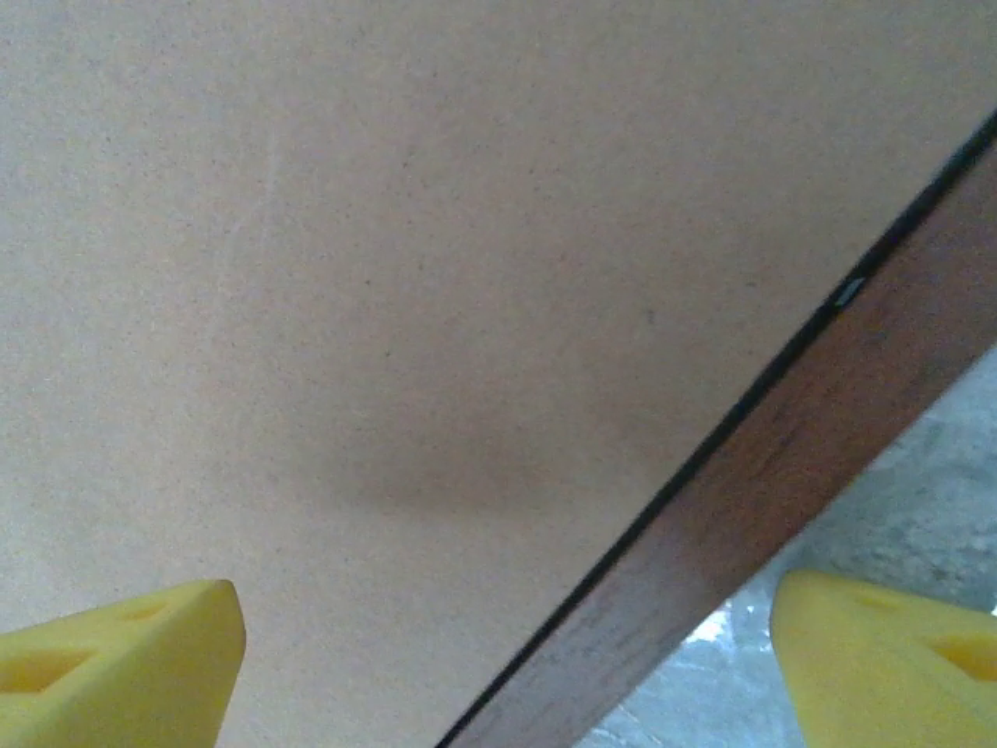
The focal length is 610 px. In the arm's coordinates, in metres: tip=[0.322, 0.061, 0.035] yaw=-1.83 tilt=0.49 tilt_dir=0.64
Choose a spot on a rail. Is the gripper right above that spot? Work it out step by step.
Rail: at (779, 468)
Where the gripper would land: (547, 554)
Gap right in the picture: about 0.037 m
Gap up in the picture: about 0.019 m
Picture right, in the arm's axes = (cos(yaw), sin(yaw)) = (cos(-1.83), sin(-1.83)) = (-0.256, -0.967)
Picture up, in the arm's axes = (-sin(yaw), cos(yaw)) = (0.967, -0.256)
Move = gap right * picture right + gap up * picture up = 0.037 * (-0.256, -0.967) + 0.019 * (0.967, -0.256) = (0.009, -0.041) m
Goal = tip + move = (0.322, 0.061) + (0.009, -0.041) = (0.331, 0.020) m
Distance to move = sqrt(0.009^2 + (-0.041)^2) = 0.042 m
Lined up (within 0.02 m)? 0.042 >= 0.02, so no
